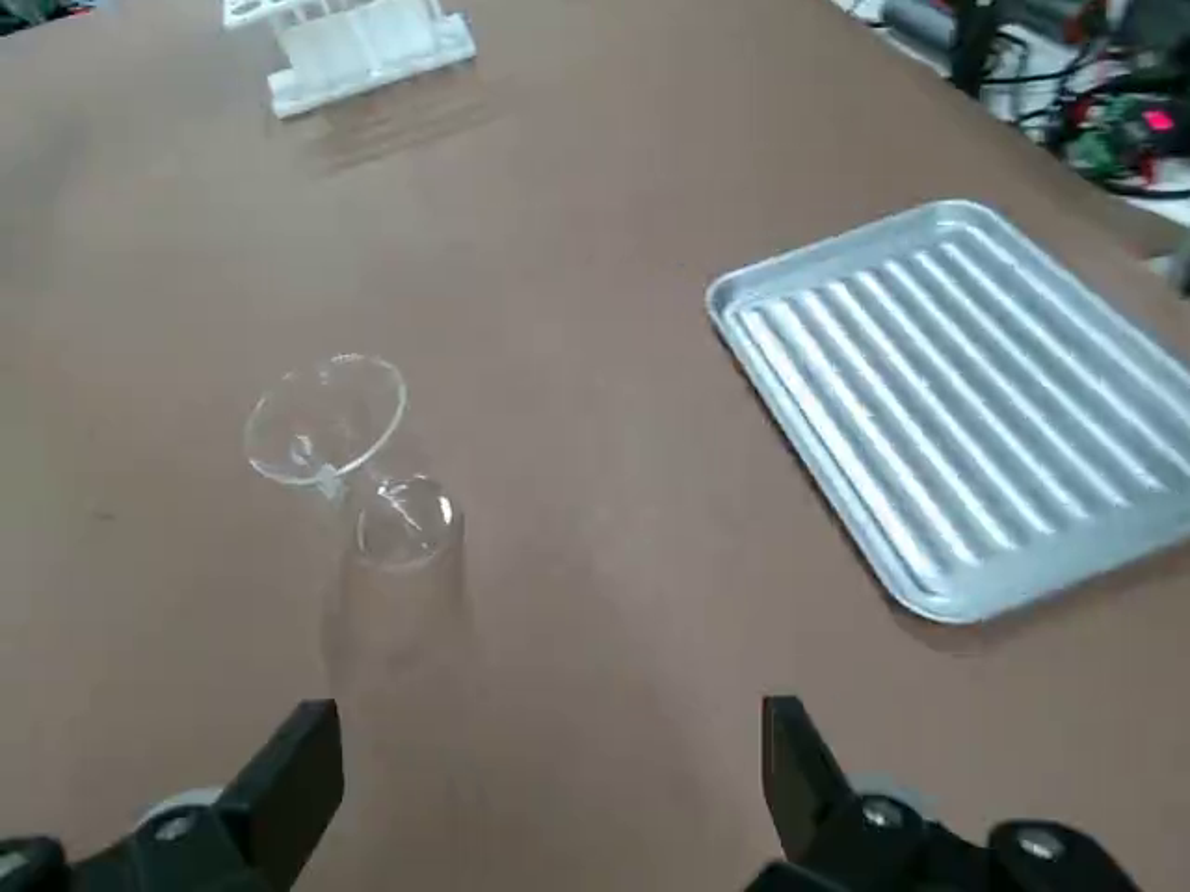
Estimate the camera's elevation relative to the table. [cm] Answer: The camera is at 32.9 cm.
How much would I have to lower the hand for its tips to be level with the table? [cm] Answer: I'd estimate 17.5 cm.
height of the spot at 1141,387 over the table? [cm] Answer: Its height is 0.0 cm.
